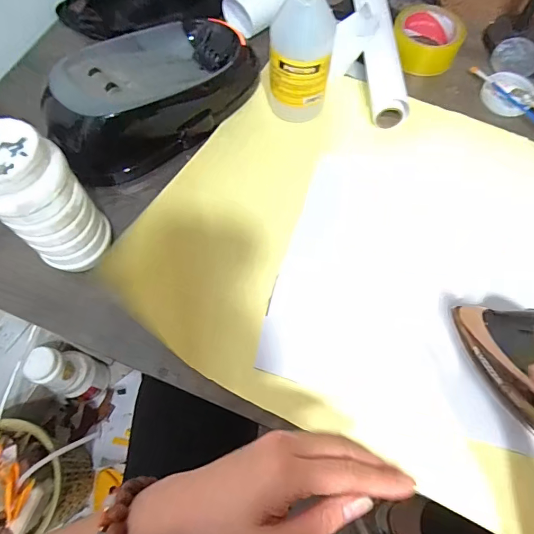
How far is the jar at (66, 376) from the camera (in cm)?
100.4
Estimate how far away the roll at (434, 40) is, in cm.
59.4
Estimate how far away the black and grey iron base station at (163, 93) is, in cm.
50.7
